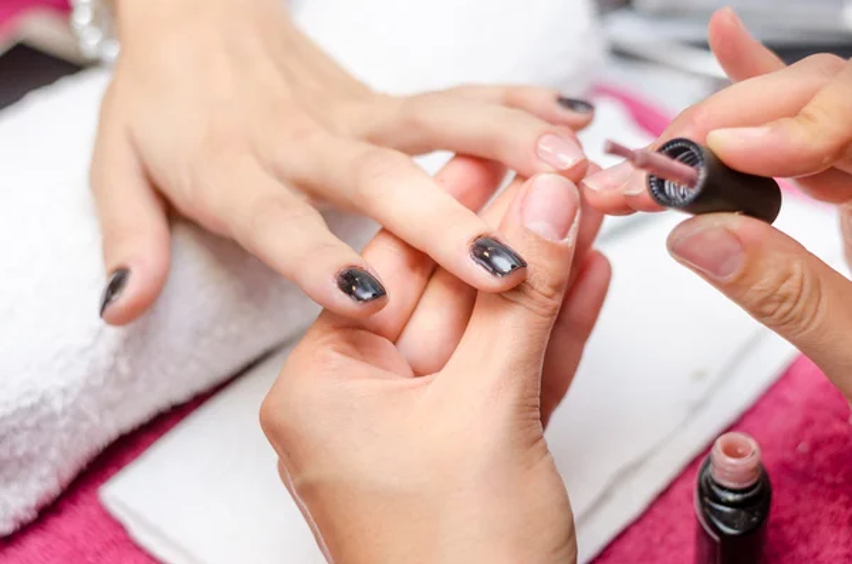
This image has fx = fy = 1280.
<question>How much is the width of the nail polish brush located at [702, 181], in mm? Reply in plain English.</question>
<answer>Looks like 16 millimetres.</answer>
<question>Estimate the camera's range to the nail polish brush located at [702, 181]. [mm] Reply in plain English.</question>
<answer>It's 311 millimetres away.</answer>
